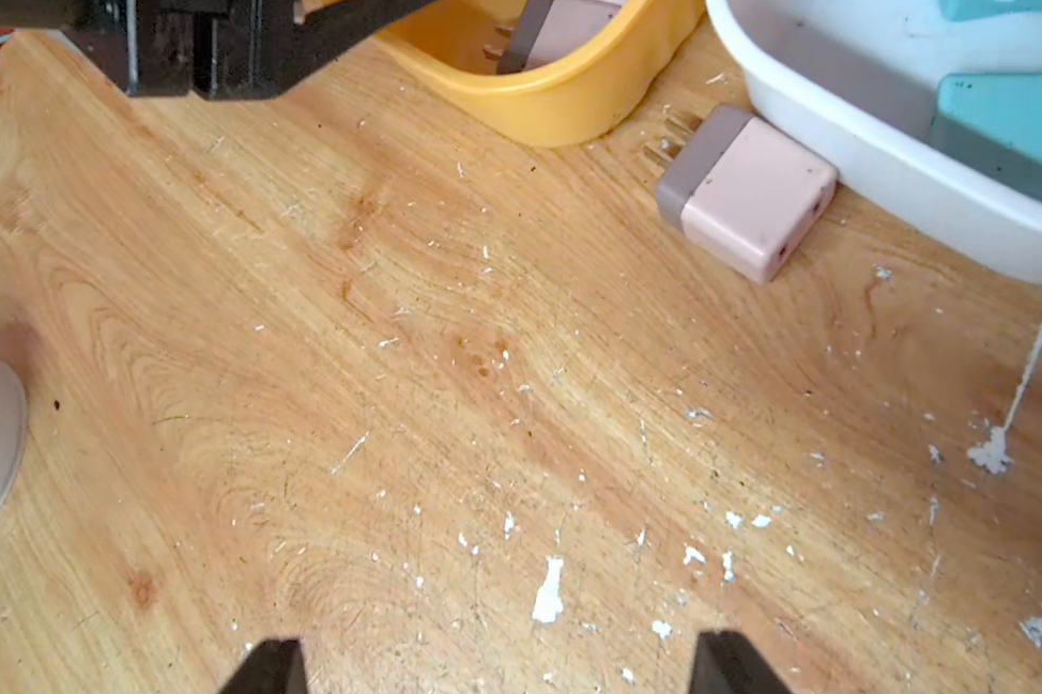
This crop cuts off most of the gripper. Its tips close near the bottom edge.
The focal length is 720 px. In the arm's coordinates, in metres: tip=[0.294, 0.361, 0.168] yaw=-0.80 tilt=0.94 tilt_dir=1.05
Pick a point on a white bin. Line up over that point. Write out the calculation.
White bin: pixel (825, 28)
Going straight down, the gripper lands at: (668, 639)
Gap right in the image ≈ 0.077 m
Gap up in the image ≈ 0.196 m
Image right, in the arm's axes = (cos(yaw), sin(yaw)) = (cos(-0.80), sin(-0.80)) = (0.697, -0.717)
Image up, in the arm's axes = (-sin(yaw), cos(yaw)) = (0.717, 0.697)
Move = gap right · image right + gap up · image up = 0.077 · (0.697, -0.717) + 0.196 · (0.717, 0.697) = (0.194, 0.081) m
Goal = tip + move = (0.294, 0.361) + (0.194, 0.081) = (0.488, 0.442) m
Distance to move = √(0.194² + 0.081²) = 0.210 m
Lined up already (within 0.02 m)? 0.210 ≥ 0.02, so no
